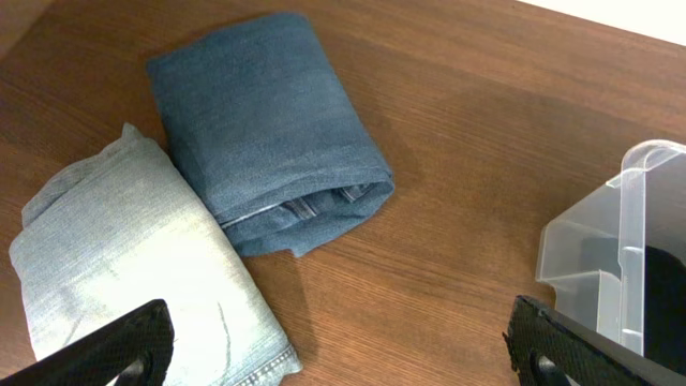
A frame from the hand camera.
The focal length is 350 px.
Would swinging the camera right bring the pale grey cloth seen at (x=120, y=246) closer to the middle of the image?
No

Would turning the camera left swing it toward or away from the pale grey cloth seen at (x=120, y=246)?
Toward

